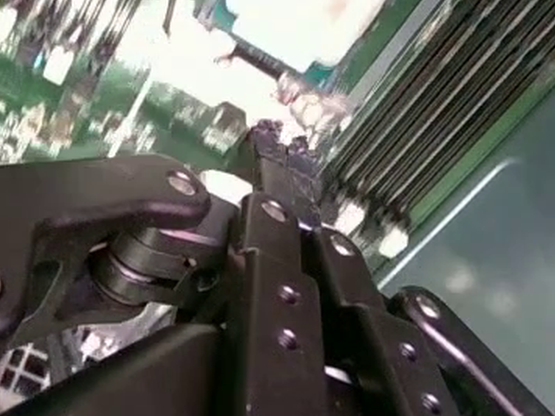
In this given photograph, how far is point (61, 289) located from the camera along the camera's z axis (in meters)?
0.099

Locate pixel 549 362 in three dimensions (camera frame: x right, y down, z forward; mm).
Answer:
(72, 41, 171)

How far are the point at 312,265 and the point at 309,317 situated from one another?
0.030 metres

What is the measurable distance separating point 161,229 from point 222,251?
0.013 m

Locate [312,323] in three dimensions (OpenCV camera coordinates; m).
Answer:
(0.005, 0.017, 0.091)

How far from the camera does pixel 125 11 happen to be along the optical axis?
20.0cm

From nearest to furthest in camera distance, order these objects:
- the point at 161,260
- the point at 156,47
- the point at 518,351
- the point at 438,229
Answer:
1. the point at 161,260
2. the point at 518,351
3. the point at 156,47
4. the point at 438,229

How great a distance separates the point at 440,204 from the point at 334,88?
6.6 cm

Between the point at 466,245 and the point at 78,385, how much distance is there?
18.1 centimetres

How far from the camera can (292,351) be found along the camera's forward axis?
81 millimetres

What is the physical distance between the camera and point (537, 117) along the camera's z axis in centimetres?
22.4

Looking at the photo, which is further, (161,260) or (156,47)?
(156,47)

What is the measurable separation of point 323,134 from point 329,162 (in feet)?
0.046

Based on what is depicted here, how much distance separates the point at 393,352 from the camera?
0.307 ft

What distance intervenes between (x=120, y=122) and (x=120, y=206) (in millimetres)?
133

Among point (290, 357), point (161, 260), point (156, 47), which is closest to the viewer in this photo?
point (290, 357)

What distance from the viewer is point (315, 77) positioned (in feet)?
0.691

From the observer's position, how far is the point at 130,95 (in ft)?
0.717

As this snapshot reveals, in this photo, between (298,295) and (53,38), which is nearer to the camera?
(298,295)

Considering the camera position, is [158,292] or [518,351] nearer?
[158,292]

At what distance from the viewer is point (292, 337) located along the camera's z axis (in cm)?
8.5

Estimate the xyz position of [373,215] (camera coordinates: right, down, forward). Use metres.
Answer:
(0.035, 0.003, 0.232)

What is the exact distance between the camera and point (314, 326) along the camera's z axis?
0.090 metres
